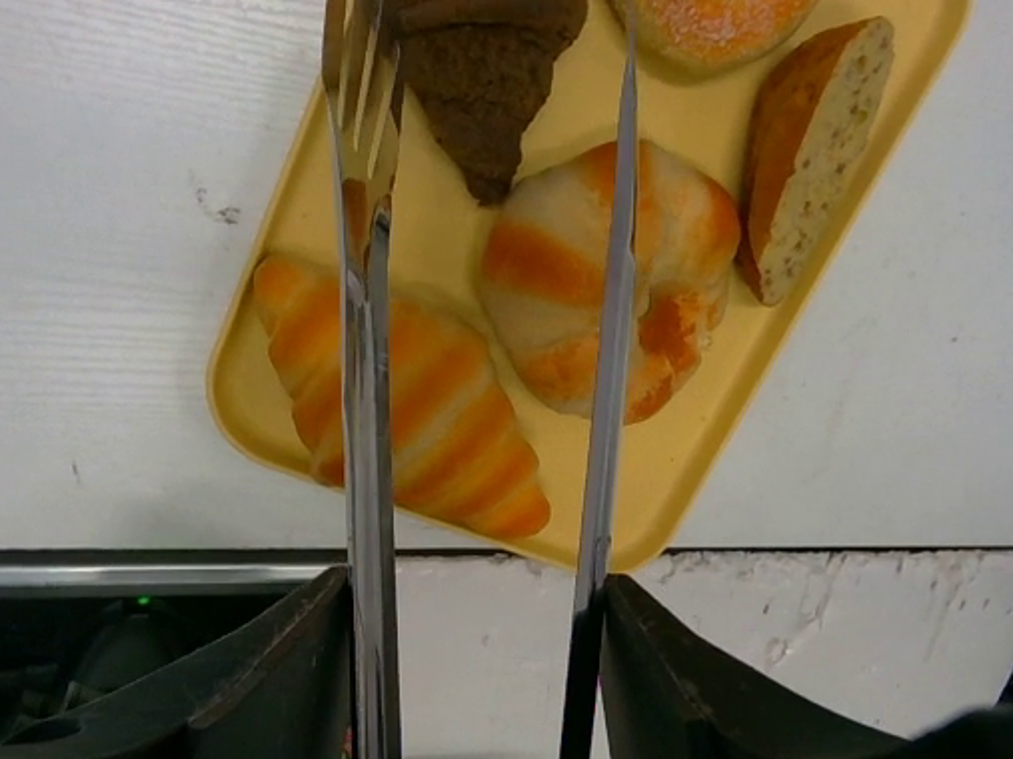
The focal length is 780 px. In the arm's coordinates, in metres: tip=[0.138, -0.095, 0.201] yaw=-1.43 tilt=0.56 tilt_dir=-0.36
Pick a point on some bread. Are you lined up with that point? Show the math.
Bread: at (818, 104)
Spot straight below the gripper: (380, 391)
Gap right in the image ≈ 0.162 m
Gap up in the image ≈ 0.094 m
Image right, in the arm's axes = (cos(yaw), sin(yaw)) = (cos(-1.43), sin(-1.43)) = (0.140, -0.990)
Image up, in the arm's axes = (-sin(yaw), cos(yaw)) = (0.990, 0.140)
Move = gap right × image right + gap up × image up = 0.162 × (0.140, -0.990) + 0.094 × (0.990, 0.140) = (0.116, -0.147) m
New position = tip + move = (0.138, -0.095) + (0.116, -0.147) = (0.254, -0.242) m
Length of the move = √(0.116² + (-0.147)²) = 0.187 m
Lined up (within 0.02 m)? 0.187 ≥ 0.02, so no
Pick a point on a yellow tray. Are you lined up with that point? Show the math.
Yellow tray: at (688, 118)
Spot straight below the gripper: (380, 391)
Gap right in the image ≈ 0.133 m
Gap up in the image ≈ 0.090 m
Image right, in the arm's axes = (cos(yaw), sin(yaw)) = (cos(-1.43), sin(-1.43)) = (0.140, -0.990)
Image up, in the arm's axes = (-sin(yaw), cos(yaw)) = (0.990, 0.140)
Move = gap right × image right + gap up × image up = 0.133 × (0.140, -0.990) + 0.090 × (0.990, 0.140) = (0.108, -0.119) m
New position = tip + move = (0.138, -0.095) + (0.108, -0.119) = (0.246, -0.214) m
Length of the move = √(0.108² + (-0.119)²) = 0.161 m
Lined up (within 0.02 m)? 0.161 ≥ 0.02, so no
